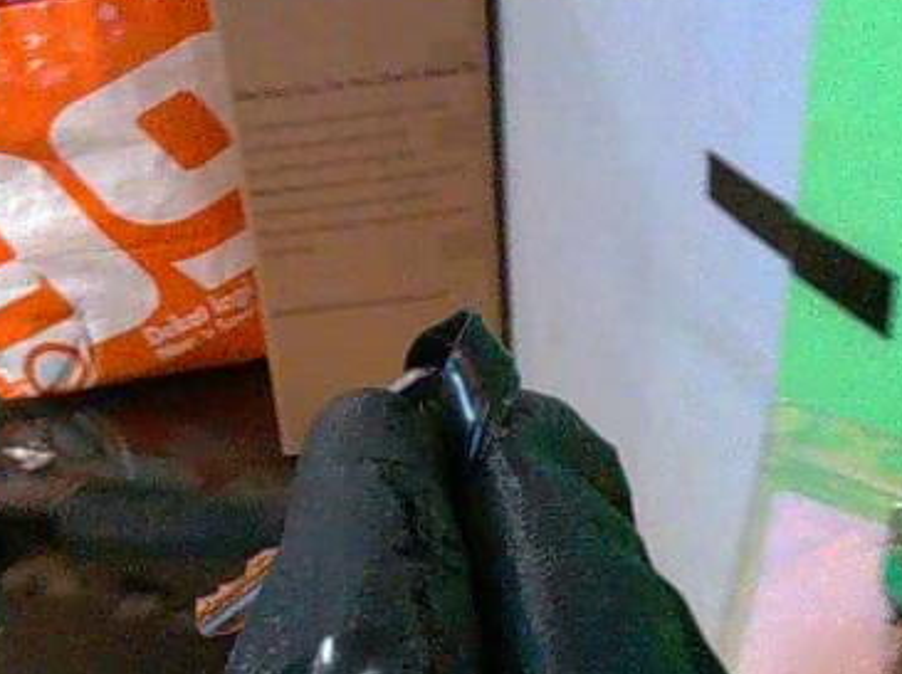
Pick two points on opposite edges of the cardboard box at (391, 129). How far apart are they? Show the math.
Physical size ≈ 15.5 cm
Edges: (242, 155), (491, 113)
Size in the image = √((491 - 242)² + (155 - 113)²) = 253 px
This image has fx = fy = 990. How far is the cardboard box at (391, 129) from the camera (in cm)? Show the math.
Depth = focal length × physical size / size in the image = 990 × 15.5 / 253 = 60.7 cm
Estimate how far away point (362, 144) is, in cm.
60.9
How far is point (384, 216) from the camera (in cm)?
62.7
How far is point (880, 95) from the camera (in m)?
0.235
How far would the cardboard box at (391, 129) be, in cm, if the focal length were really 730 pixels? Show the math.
Depth = focal length × physical size / size in the image = 730 × 15.5 / 253 = 44.7 cm
